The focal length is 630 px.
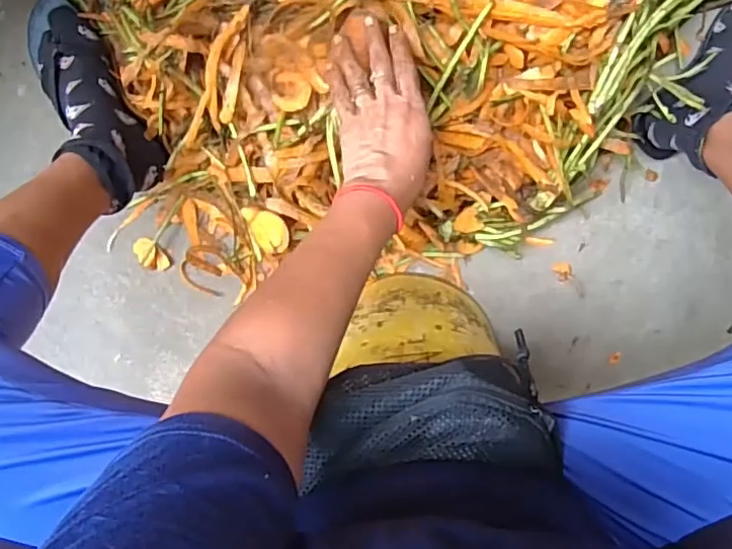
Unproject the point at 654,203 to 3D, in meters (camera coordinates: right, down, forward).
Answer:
(0.363, -0.093, 0.725)

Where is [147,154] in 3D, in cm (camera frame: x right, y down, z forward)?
(-23.8, -13.1, 64.0)

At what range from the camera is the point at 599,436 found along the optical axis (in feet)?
1.314

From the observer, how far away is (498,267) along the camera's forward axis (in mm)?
774

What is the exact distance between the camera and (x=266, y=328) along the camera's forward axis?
0.353 m

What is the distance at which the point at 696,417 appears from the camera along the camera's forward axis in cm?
35.7

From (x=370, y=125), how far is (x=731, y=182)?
32.9cm

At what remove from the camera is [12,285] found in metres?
0.389

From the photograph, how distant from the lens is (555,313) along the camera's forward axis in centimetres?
80.6

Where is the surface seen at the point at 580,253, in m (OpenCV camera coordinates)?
(0.273, -0.028, 0.765)

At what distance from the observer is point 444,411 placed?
1.253ft

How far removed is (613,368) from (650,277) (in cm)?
15.1

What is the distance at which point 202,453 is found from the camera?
0.776 ft

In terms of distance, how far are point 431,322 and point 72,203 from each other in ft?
1.270

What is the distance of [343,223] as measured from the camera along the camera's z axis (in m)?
0.444
